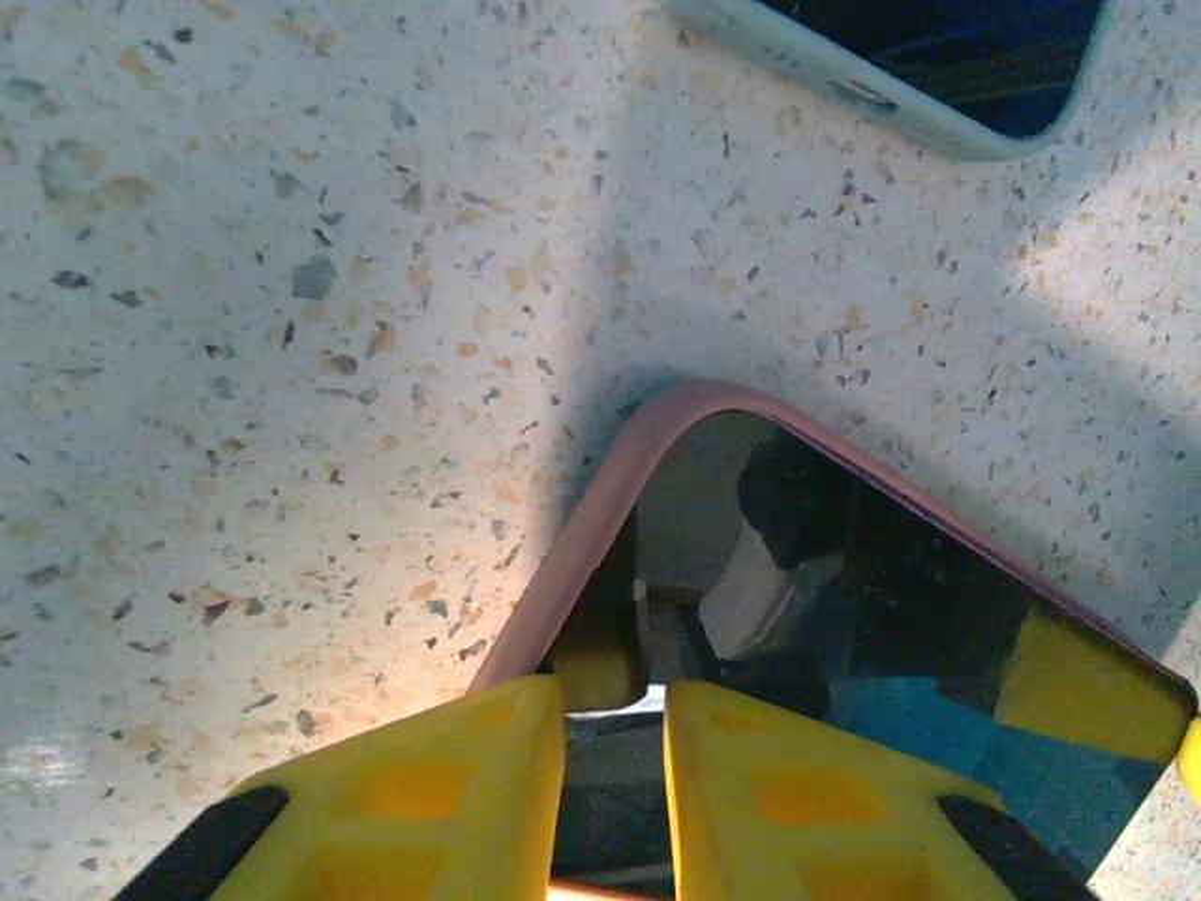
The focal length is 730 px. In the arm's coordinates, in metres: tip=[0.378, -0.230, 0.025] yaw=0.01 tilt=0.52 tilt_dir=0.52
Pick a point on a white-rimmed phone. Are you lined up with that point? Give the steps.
White-rimmed phone: pixel (969, 76)
Spot straight below the gripper: (595, 699)
Offset right in the picture ~ 0.055 m
Offset up in the picture ~ 0.081 m
Picture right, in the arm's axes = (cos(yaw), sin(yaw)) = (cos(0.01), sin(0.01)) = (1.000, 0.010)
Picture up, in the arm's axes = (-sin(yaw), cos(yaw)) = (-0.010, 1.000)
Move = offset right * picture right + offset up * picture up = 0.055 * (1.000, 0.010) + 0.081 * (-0.010, 1.000) = (0.054, 0.082) m
New position = tip + move = (0.378, -0.230) + (0.054, 0.082) = (0.432, -0.148) m
Length of the move = sqrt(0.054**2 + 0.082**2) = 0.098 m
Lined up (within 0.02 m)? 0.098 >= 0.02, so no
